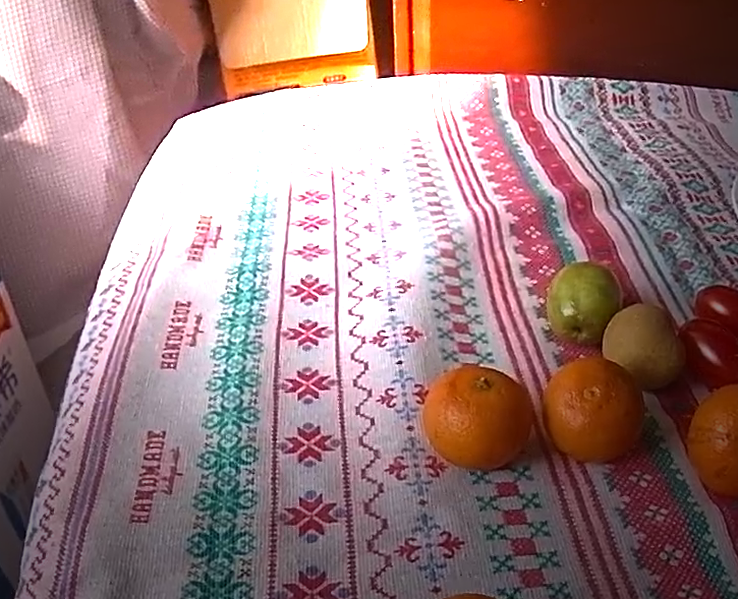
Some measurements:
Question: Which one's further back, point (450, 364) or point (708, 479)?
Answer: point (450, 364)

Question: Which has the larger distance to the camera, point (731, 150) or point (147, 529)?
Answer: point (731, 150)

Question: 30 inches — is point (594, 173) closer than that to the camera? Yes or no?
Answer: yes

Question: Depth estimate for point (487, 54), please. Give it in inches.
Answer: around 18.9 inches

